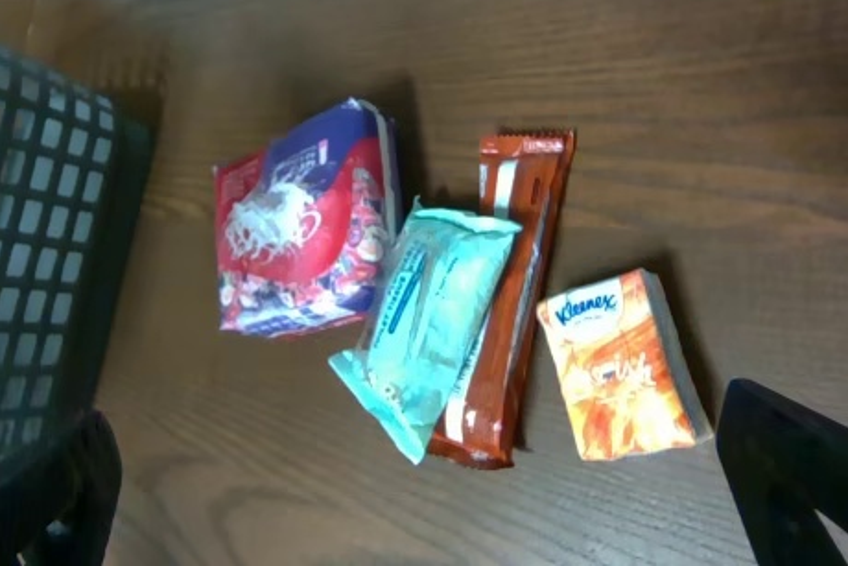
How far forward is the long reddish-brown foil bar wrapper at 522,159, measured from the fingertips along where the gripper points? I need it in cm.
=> Around 23.3 cm
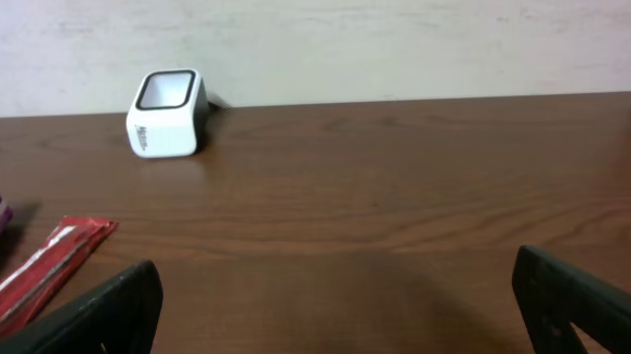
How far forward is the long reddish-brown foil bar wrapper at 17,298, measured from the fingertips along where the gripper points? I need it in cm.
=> Around 12.3 cm
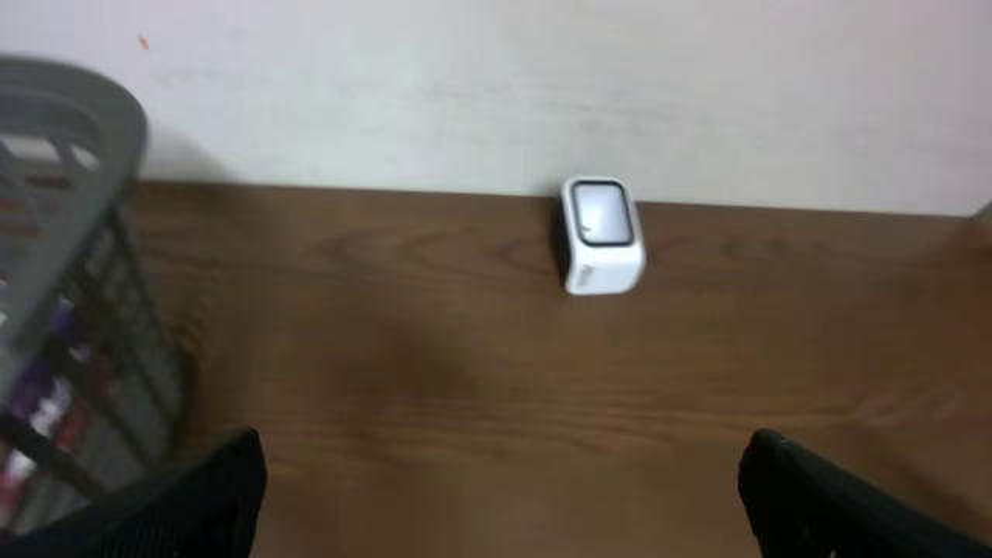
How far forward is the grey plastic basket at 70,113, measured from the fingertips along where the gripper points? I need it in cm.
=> Around 19.9 cm
